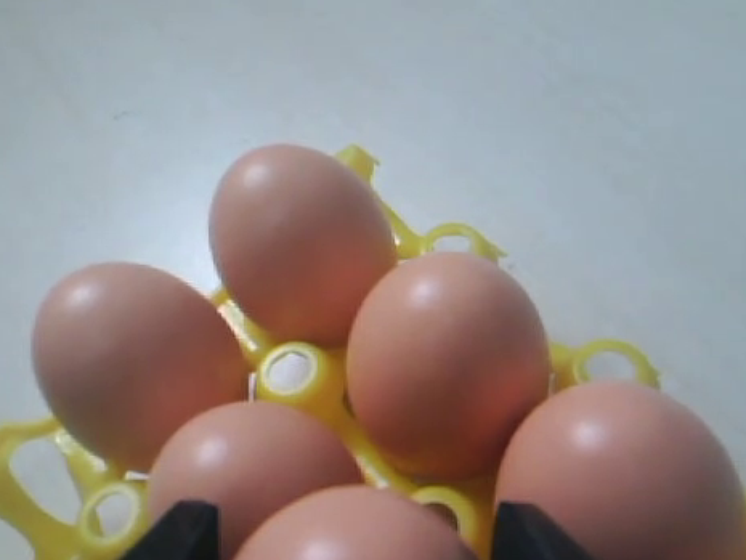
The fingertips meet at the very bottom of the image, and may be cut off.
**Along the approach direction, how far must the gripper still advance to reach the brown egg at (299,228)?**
6.6 centimetres

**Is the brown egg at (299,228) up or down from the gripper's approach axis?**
Up

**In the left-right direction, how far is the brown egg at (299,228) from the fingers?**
Left 1.2 centimetres

